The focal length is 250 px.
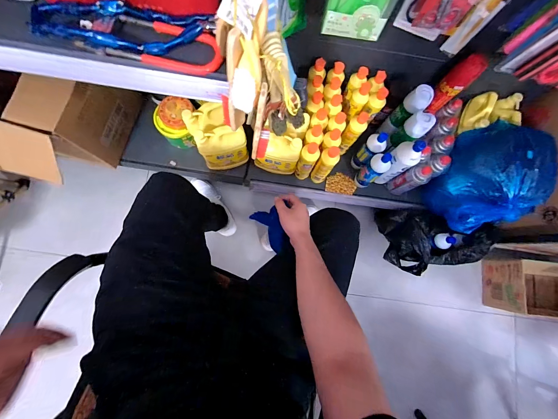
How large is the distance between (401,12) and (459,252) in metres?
0.759

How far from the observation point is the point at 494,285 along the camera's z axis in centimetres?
100.8

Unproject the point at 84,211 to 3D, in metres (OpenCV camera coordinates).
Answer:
(-0.877, 0.007, 1.144)

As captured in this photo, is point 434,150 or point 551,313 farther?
point 551,313

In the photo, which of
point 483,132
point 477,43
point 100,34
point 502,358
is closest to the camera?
point 100,34

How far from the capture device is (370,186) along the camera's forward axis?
3.142ft

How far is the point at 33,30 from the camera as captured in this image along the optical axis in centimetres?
46.3

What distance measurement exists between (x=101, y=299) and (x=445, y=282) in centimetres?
134.7

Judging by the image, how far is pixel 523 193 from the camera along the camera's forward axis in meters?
0.670

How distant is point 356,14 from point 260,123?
258 mm

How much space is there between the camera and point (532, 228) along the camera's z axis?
0.833 meters

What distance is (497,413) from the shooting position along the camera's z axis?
38.98 inches

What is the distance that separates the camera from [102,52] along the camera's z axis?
45.9 cm

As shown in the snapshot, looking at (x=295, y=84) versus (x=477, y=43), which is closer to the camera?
(x=295, y=84)

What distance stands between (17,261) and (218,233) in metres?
0.851

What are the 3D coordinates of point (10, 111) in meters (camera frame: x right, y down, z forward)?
(-0.707, -0.258, 0.666)

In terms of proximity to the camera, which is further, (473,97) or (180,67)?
(473,97)

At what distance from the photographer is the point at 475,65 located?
66.6 centimetres

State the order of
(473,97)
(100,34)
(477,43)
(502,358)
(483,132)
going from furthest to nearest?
(502,358)
(473,97)
(483,132)
(477,43)
(100,34)

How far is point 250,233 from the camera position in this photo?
1.036 metres

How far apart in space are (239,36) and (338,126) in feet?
1.589

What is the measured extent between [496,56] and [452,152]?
27.4 cm

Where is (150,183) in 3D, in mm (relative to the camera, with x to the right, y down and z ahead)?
(-283, -58, 561)
